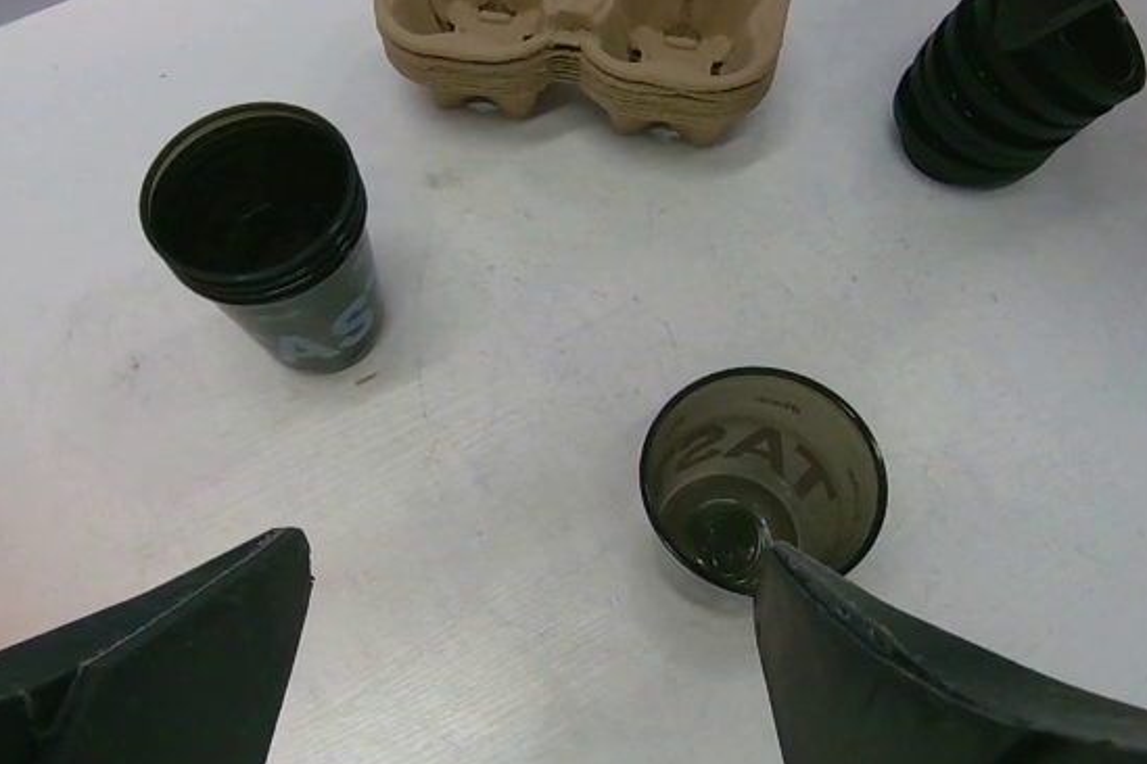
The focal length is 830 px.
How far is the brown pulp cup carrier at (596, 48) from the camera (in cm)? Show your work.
Physical size ≈ 20.2 cm
Endpoints: (385, 48), (780, 48)
Apparent size = 780 - 385 = 395 px
Depth = focal length · physical size / apparent size = 830 · 20.2 / 395 = 42.4 cm
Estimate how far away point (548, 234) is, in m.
0.45
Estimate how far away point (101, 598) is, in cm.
38.4
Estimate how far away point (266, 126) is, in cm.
35.0
